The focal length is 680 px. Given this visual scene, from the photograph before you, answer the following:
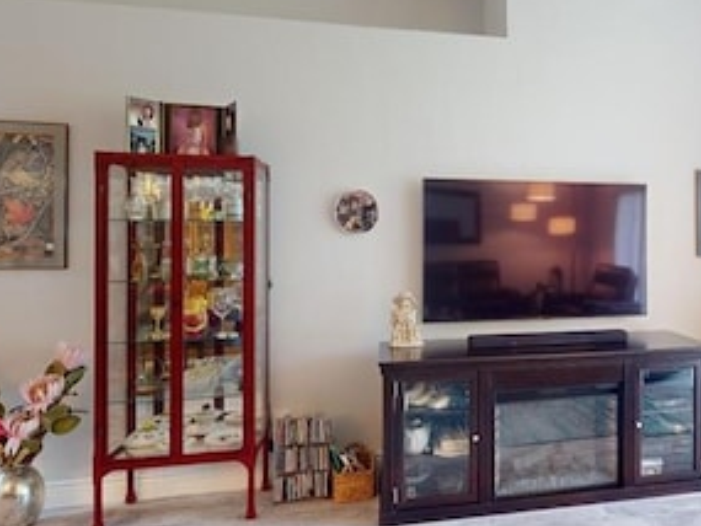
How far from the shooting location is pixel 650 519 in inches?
122

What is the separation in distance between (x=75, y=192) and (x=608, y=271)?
2947 mm

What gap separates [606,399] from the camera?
11.3 feet

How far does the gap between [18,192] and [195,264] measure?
0.97 m

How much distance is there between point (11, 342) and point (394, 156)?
86.4 inches

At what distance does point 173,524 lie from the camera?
3554 mm

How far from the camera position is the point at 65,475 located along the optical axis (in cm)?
398

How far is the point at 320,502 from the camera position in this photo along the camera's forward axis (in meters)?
3.70

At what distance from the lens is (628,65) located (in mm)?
4040

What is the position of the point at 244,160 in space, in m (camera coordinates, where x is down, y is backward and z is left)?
(-0.50, -3.62, 0.48)

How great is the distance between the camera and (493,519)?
327 centimetres

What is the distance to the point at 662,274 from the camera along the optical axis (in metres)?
4.01

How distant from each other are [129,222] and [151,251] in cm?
18

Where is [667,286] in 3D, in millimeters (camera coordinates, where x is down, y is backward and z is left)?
(144, -4008, -2009)

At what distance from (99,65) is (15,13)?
0.43 meters

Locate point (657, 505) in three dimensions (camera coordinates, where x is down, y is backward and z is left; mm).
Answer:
(1270, -3258, -1594)

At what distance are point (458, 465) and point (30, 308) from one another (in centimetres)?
234

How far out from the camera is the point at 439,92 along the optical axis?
402 centimetres
